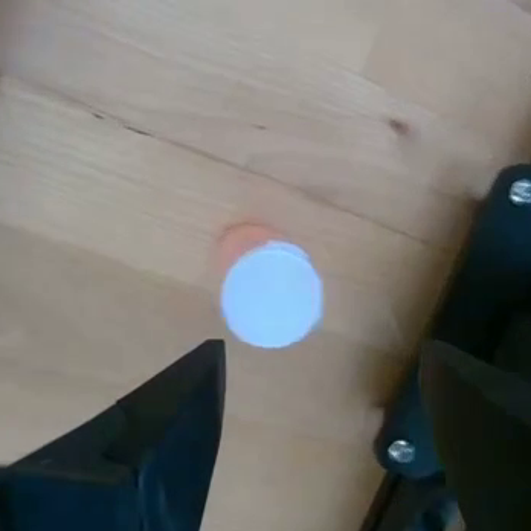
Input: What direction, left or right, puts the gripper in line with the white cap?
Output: left
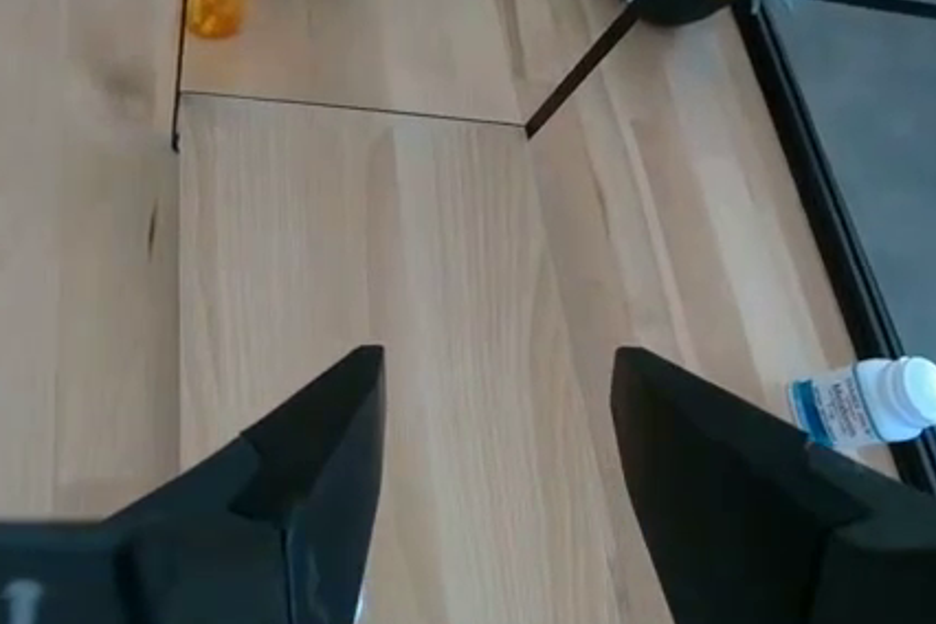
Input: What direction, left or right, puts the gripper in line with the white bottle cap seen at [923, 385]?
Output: right
